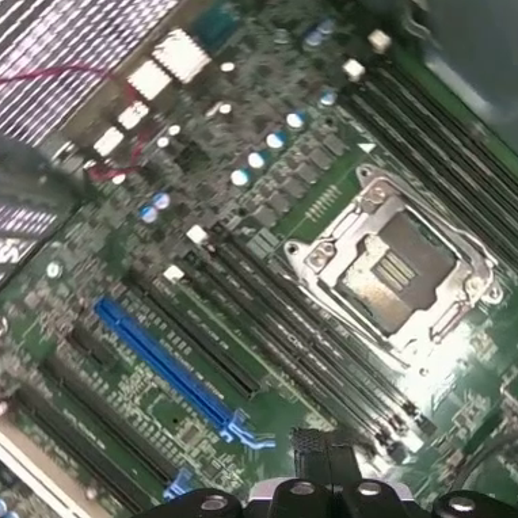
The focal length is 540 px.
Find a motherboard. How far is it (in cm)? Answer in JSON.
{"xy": [322, 251], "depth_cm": 28.2}
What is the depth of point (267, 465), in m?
0.284
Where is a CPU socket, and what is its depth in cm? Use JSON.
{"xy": [391, 267], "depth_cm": 28.7}
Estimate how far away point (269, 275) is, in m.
0.281
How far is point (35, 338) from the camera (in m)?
0.282
